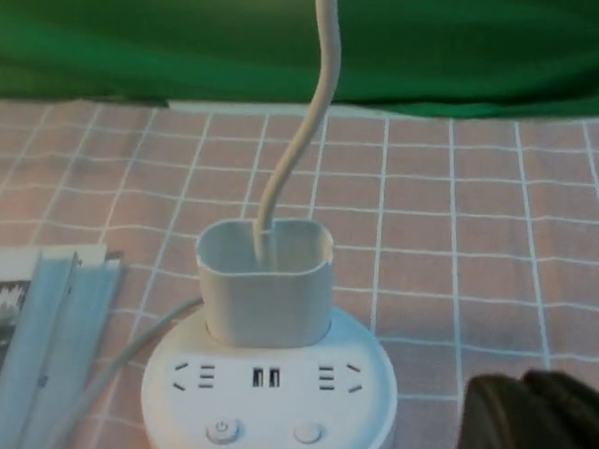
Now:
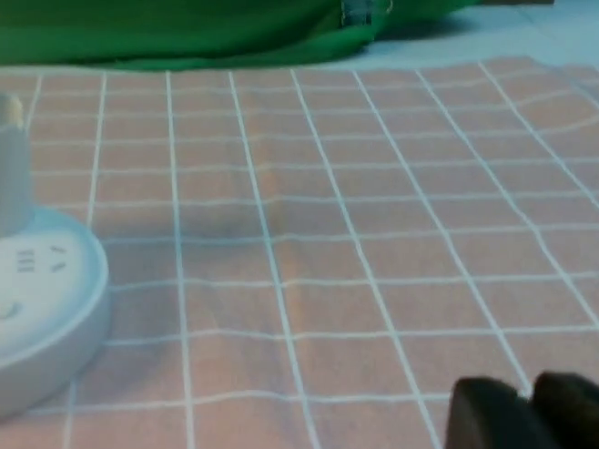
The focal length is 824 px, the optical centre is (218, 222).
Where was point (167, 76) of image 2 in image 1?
[450, 127]
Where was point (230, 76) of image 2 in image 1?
[517, 131]
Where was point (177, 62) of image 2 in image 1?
[460, 108]
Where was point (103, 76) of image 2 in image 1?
[385, 123]
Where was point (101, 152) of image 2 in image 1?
[383, 225]
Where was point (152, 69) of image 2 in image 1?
[435, 116]
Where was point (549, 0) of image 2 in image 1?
out of view
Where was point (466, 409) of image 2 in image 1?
on the gripper
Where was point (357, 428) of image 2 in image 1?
out of view
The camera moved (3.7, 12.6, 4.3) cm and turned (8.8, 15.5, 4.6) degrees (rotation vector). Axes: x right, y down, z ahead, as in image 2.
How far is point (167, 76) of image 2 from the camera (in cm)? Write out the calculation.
In image 1: (450, 127)
Lens distortion: small
With the camera's turn undone = (450, 127) rotated by (-8.8, -15.5, -4.6) degrees = (217, 247)
Shift in y = 247 - 76 = 171 px
Pixels from centre = 247 - 222 = 25 px
Depth = (focal length * move down - pixels from centre * move ahead) / shift = (824 * 12.6 - 25 * 4.3) / 171 = (10382.4 - 107.5) / 171 = 10274.9 / 171 = 60.1 cm
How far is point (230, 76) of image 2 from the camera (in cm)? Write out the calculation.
In image 1: (517, 131)
Lens distortion: small
With the camera's turn undone = (517, 131) rotated by (-8.8, -15.5, -4.6) degrees = (278, 247)
Shift in y = 247 - 76 = 171 px
Pixels from centre = 247 - 222 = 25 px
Depth = (focal length * move down - pixels from centre * move ahead) / shift = (824 * 12.6 - 25 * 4.3) / 171 = (10382.4 - 107.5) / 171 = 10274.9 / 171 = 60.1 cm
